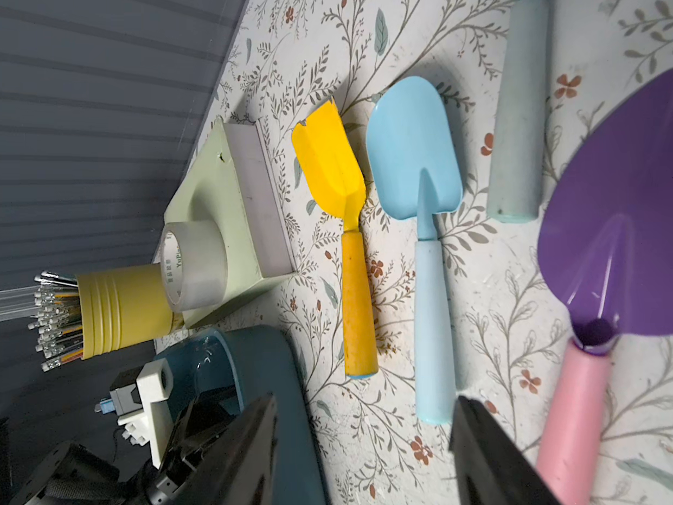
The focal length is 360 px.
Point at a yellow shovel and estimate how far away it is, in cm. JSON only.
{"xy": [331, 171], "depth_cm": 31.2}
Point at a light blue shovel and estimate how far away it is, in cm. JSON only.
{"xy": [410, 151], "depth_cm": 24.6}
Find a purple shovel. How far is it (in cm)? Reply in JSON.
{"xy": [646, 221], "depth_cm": 14.2}
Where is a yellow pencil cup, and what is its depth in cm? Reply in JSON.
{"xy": [125, 311], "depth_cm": 51.2}
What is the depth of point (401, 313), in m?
0.273
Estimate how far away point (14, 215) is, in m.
0.611
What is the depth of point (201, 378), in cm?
47.2
